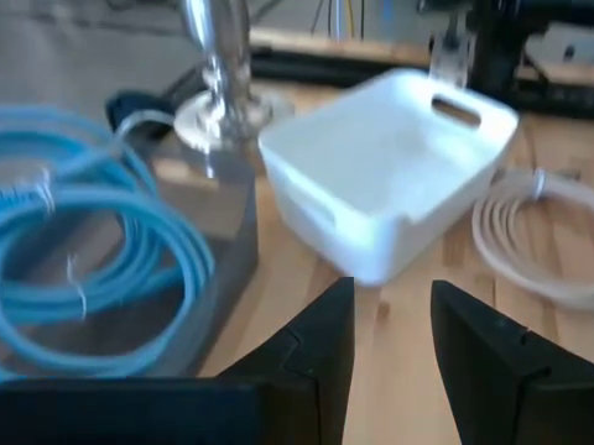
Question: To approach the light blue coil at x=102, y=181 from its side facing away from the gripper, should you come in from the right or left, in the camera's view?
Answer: left

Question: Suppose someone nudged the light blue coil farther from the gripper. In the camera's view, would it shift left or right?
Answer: left

